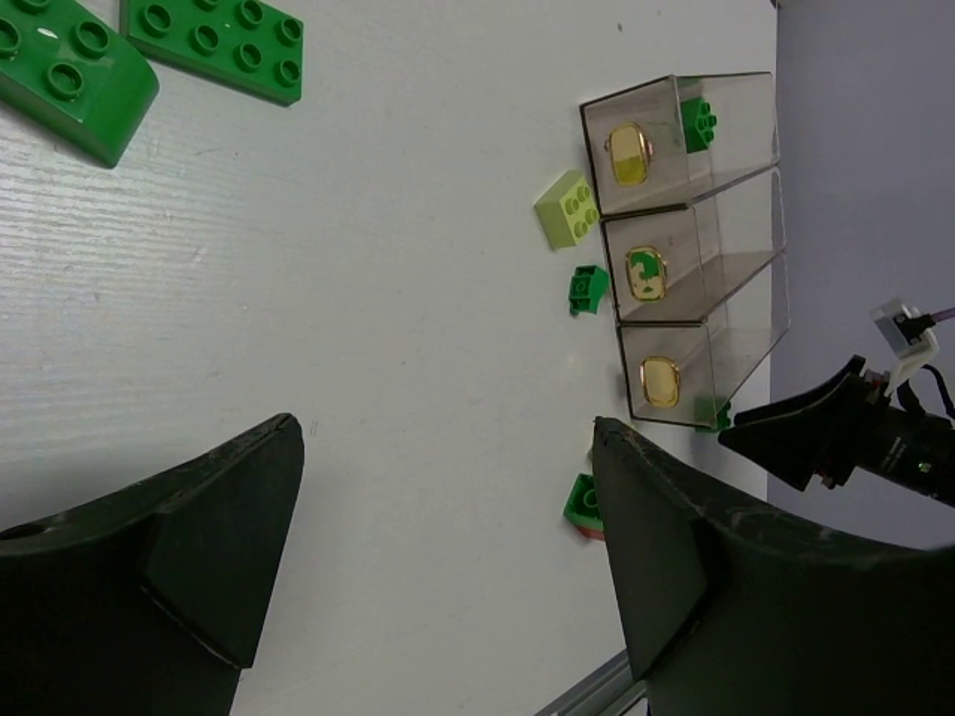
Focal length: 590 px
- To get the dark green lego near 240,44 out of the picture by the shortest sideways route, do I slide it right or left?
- Left
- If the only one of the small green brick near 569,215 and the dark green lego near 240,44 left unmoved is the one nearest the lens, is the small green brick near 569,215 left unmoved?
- No
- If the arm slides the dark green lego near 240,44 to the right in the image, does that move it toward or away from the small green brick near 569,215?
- Toward
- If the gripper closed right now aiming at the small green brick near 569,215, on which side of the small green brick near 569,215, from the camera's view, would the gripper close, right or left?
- Left
